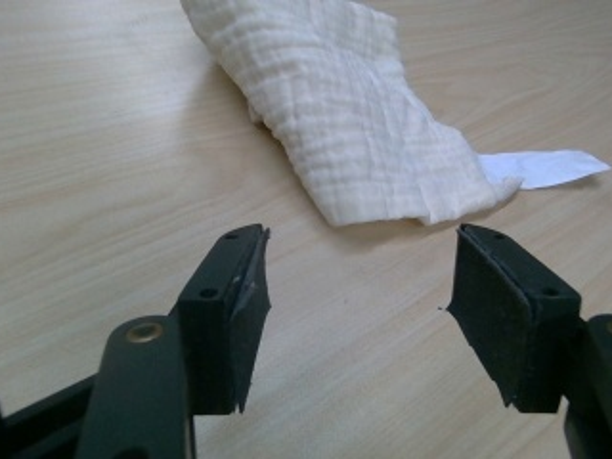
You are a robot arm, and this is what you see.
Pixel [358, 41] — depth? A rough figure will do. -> Roughly 24cm
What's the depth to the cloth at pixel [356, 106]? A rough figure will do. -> Roughly 20cm
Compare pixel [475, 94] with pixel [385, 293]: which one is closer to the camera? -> Pixel [385, 293]
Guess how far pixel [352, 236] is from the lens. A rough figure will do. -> Roughly 19cm
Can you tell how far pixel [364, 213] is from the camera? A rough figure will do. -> Roughly 19cm
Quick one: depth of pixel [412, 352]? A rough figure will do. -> Roughly 16cm
